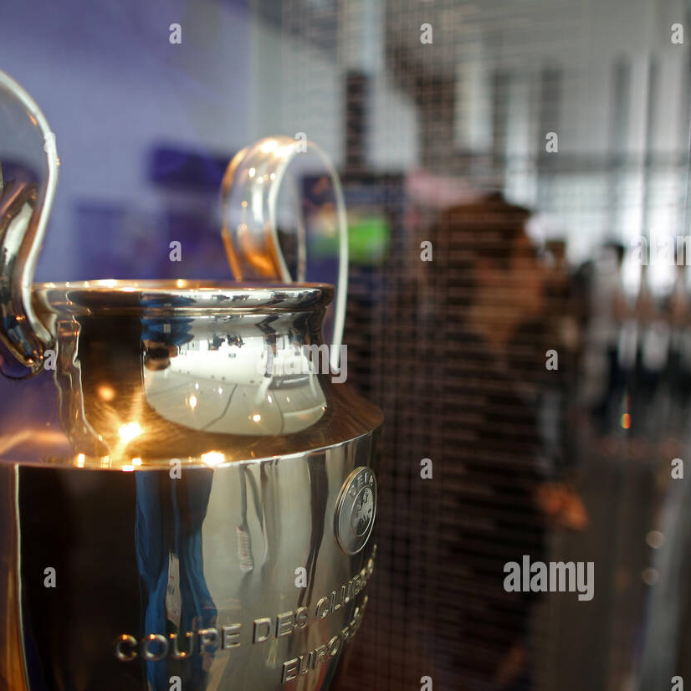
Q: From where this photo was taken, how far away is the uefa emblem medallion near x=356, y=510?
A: ~55.8 cm.
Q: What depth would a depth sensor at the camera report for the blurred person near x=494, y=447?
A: ~147.6 cm.
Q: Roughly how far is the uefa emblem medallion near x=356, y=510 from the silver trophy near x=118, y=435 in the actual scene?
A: ~17.4 cm.
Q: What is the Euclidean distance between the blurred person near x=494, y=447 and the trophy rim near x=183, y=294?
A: ~108.3 cm.
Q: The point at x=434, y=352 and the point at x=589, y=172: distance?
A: ~50.2 cm.
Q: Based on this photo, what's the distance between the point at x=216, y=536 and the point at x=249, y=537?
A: ~2.2 cm.
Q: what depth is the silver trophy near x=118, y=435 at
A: ~48.9 cm.
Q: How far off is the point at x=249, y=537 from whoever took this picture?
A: ~49.8 cm.
